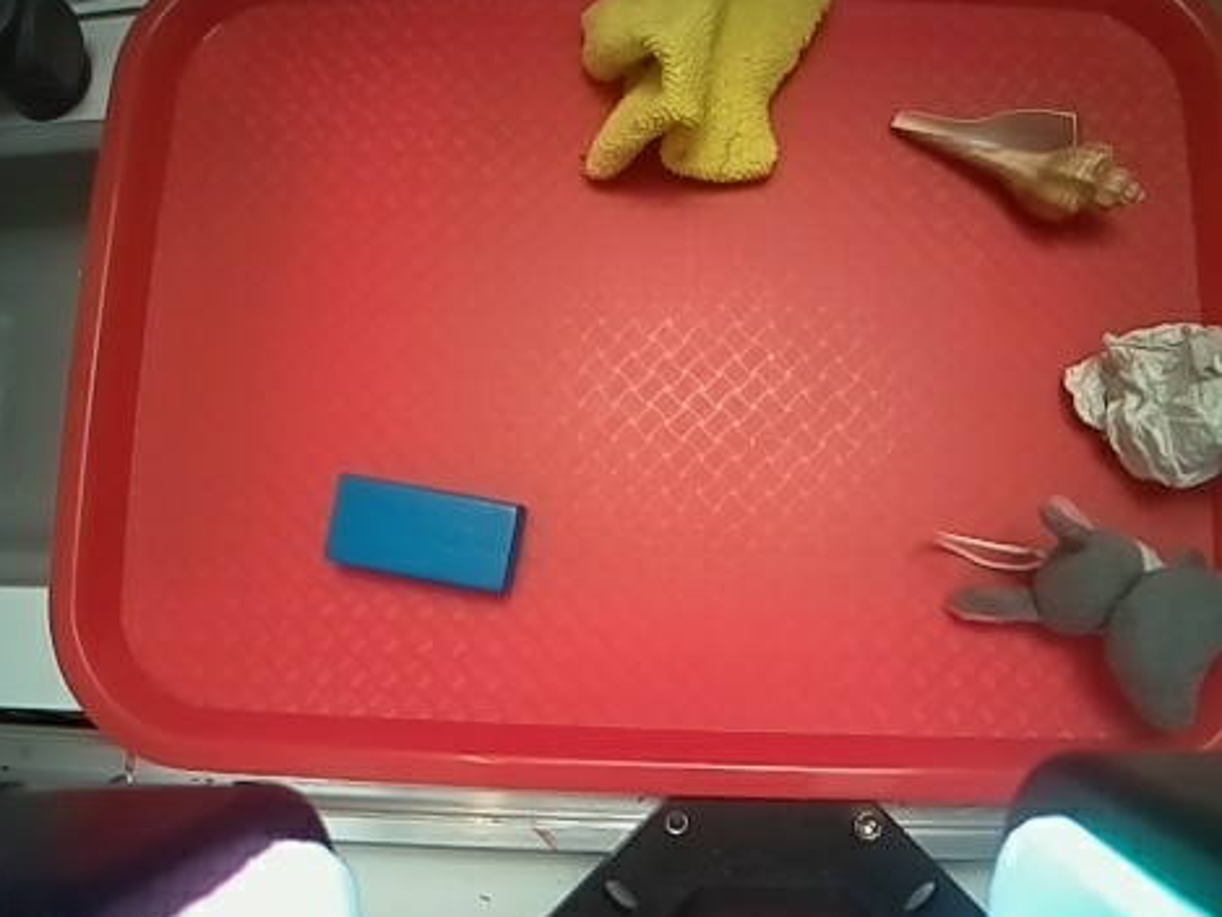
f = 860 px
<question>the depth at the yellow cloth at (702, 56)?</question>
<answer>Somewhere near 11.9 in.</answer>
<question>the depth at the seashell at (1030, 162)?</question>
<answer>Somewhere near 12.1 in.</answer>
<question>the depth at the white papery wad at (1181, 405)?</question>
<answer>Somewhere near 11.0 in.</answer>
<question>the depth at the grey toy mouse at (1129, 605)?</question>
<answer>Somewhere near 10.7 in.</answer>
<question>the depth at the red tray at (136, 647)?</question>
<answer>Somewhere near 12.2 in.</answer>
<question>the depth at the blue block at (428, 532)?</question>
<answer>Somewhere near 11.9 in.</answer>
